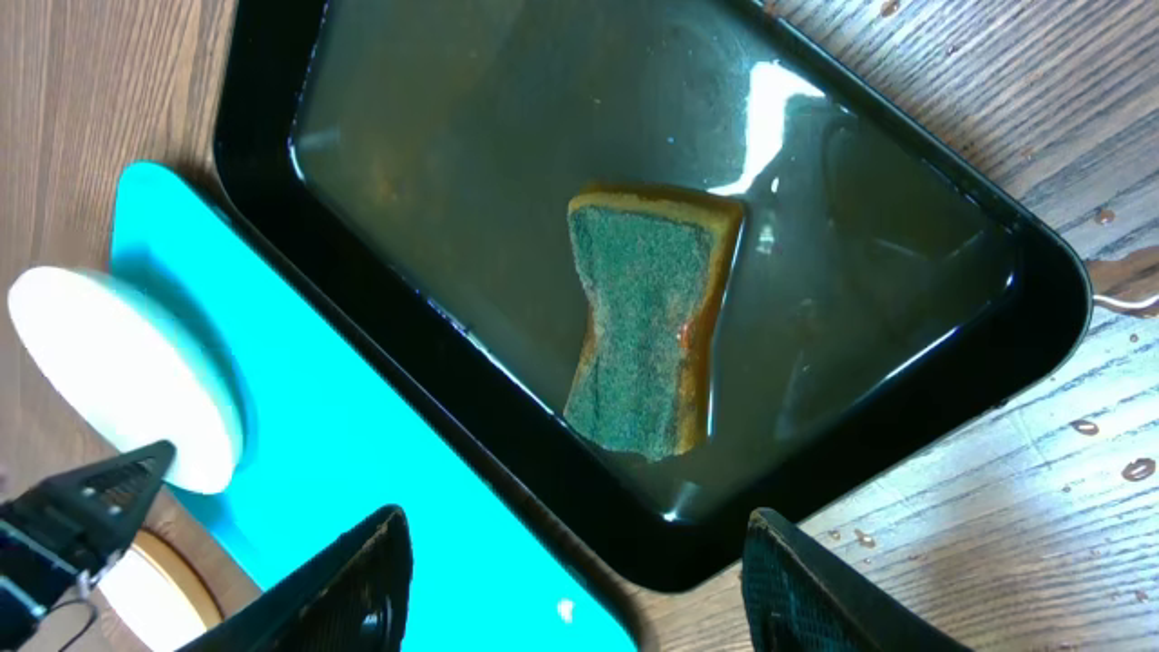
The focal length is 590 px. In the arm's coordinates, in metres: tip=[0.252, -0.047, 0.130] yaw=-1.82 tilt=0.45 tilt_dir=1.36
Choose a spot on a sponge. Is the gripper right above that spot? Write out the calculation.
Sponge: at (654, 234)
Going straight down, the gripper lands at: (744, 276)
Error right in the picture ≈ -0.027 m
Error up in the picture ≈ 0.017 m
Picture right, in the arm's axes = (cos(yaw), sin(yaw)) = (cos(-1.82), sin(-1.82)) = (-0.247, -0.969)
Picture up, in the arm's axes = (-sin(yaw), cos(yaw)) = (0.969, -0.247)
Move = error right × picture right + error up × picture up = -0.027 × (-0.247, -0.969) + 0.017 × (0.969, -0.247) = (0.023, 0.022) m
New position = tip + move = (0.252, -0.047) + (0.023, 0.022) = (0.275, -0.025) m
Distance to move = √(0.023² + 0.022²) = 0.032 m
Lined up (within 0.02 m)? 0.032 ≥ 0.02, so no
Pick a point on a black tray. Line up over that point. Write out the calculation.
Black tray: at (1000, 354)
Going straight down, the gripper lands at: (744, 276)
Error right in the picture ≈ 0.074 m
Error up in the picture ≈ -0.004 m
Picture right, in the arm's axes = (cos(yaw), sin(yaw)) = (cos(-1.82), sin(-1.82)) = (-0.247, -0.969)
Picture up, in the arm's axes = (-sin(yaw), cos(yaw)) = (0.969, -0.247)
Move = error right × picture right + error up × picture up = 0.074 × (-0.247, -0.969) + (-0.004) × (0.969, -0.247) = (-0.022, -0.071) m
New position = tip + move = (0.252, -0.047) + (-0.022, -0.071) = (0.230, -0.118) m
Distance to move = √((-0.022)² + (-0.071)²) = 0.074 m
Already lined up (within 0.02 m)? 0.074 ≥ 0.02, so no
